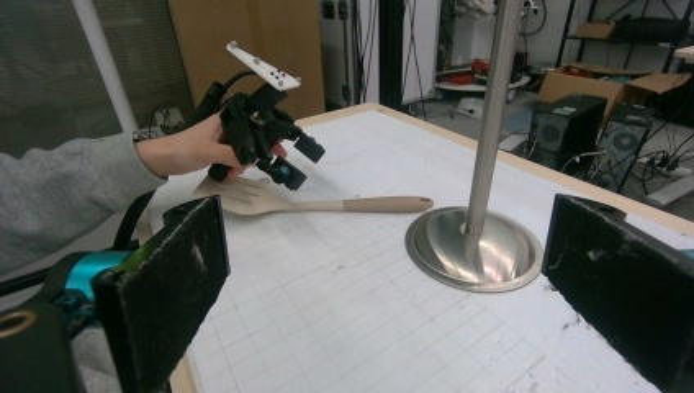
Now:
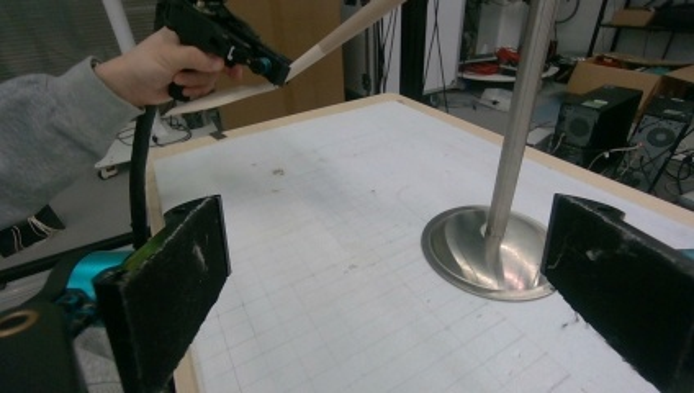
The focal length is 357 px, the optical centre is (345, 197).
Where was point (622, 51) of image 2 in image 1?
[587, 61]
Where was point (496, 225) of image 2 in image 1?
[474, 223]
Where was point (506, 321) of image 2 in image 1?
[486, 311]
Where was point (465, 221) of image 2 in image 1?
[446, 221]
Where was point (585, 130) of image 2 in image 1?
[556, 136]
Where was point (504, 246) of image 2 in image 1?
[483, 242]
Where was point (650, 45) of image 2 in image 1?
[612, 55]
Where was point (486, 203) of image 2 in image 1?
[465, 204]
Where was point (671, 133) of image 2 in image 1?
[635, 137]
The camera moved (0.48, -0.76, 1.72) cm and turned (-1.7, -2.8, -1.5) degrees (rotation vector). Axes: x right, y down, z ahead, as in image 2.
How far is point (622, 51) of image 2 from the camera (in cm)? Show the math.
Match in image 1: (587, 61)
Lens distortion: small
Corrected for the turn = (587, 61) rotated by (1.7, 2.8, 1.5) degrees = (620, 51)
Disparity in x = 620 - 622 = -2 px, too small to triangulate
Depth ≈ 313.2 cm
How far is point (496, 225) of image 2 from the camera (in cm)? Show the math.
Match in image 1: (474, 223)
Lens distortion: small
Corrected for the turn = (474, 223) rotated by (1.7, 2.8, 1.5) degrees = (493, 216)
Disparity in y = 216 - 225 = -9 px, too small to triangulate
Depth ≈ 35.5 cm
